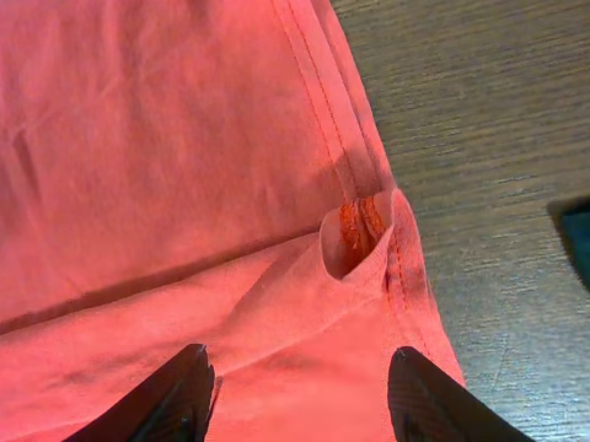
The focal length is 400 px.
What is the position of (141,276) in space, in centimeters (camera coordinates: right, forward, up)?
(-7.0, 18.4, -2.6)

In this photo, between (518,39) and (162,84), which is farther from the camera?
(162,84)

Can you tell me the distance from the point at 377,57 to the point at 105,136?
12.9cm

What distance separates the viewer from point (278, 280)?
0.544 ft

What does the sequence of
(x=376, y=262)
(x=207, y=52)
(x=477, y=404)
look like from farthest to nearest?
(x=207, y=52) > (x=376, y=262) > (x=477, y=404)

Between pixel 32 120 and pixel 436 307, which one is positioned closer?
pixel 436 307

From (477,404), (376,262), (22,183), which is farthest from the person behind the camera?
(22,183)

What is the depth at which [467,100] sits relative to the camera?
0.527ft

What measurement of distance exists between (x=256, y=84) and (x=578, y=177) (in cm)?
13.5

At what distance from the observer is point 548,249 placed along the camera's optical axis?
0.500 feet

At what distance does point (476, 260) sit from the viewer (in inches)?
6.21

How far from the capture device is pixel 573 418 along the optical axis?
14.9 cm

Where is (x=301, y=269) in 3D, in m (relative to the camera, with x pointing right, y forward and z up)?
(0.003, 0.162, -0.020)

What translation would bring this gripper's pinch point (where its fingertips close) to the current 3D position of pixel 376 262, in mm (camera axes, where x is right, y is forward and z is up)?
(31, 59, 19)

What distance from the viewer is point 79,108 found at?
188mm

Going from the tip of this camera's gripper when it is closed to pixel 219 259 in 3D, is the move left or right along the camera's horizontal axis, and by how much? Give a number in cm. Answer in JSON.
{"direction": "left", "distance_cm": 3.4}

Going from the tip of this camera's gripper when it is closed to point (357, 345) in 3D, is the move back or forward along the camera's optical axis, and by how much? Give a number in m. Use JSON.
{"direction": "forward", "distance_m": 0.067}

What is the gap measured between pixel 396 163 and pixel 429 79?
3.8 centimetres

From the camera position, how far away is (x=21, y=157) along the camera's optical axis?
195 millimetres

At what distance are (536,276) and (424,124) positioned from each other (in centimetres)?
7.4

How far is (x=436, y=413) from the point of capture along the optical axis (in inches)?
2.58

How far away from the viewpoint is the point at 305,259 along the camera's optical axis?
162 mm

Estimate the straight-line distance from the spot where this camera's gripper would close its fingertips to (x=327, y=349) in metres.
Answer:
0.074

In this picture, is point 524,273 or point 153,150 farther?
point 153,150

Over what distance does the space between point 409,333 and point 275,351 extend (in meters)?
0.056

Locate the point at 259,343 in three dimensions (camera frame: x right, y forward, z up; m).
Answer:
(-0.015, 0.169, -0.052)

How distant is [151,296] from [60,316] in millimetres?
50
